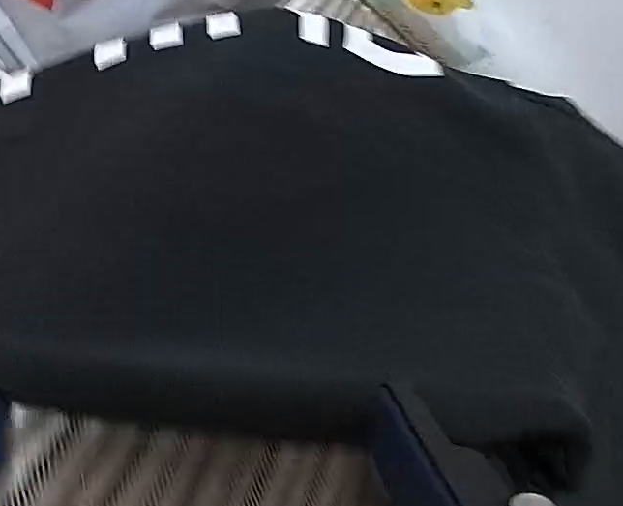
[request] Who is nearer to the camera, the spot at (356, 379) or the spot at (49, 445)? Answer in a sentence.
[reply] The spot at (49, 445) is closer.
[request] Which one is closer up, the spot at (458, 2) or the spot at (164, 308)? Answer in a sentence.
[reply] The spot at (164, 308) is in front.
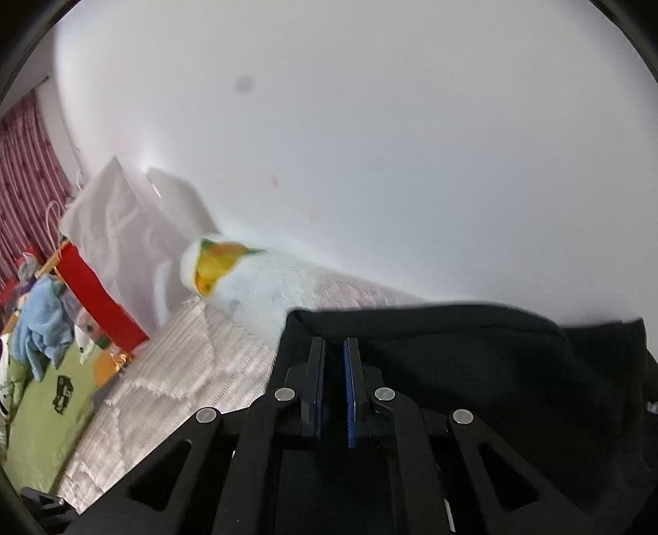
[request] Who is nearer to the camera, the spot at (357, 202) or the spot at (178, 336)? Answer in a sentence.
[reply] The spot at (357, 202) is closer.
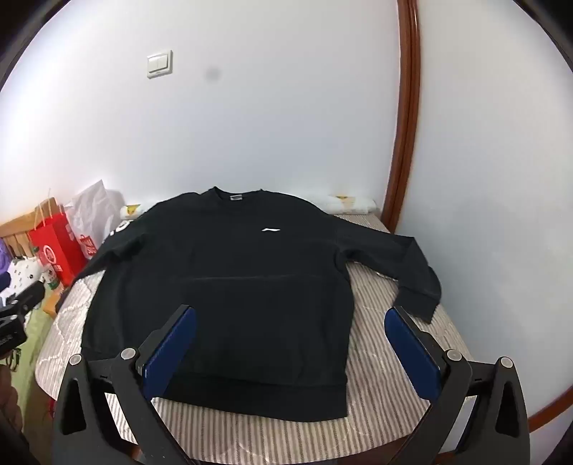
[request] Who is nearer to the camera, the spot at (347, 277) or the spot at (201, 382)? Answer in a sentence.
[reply] The spot at (201, 382) is closer.
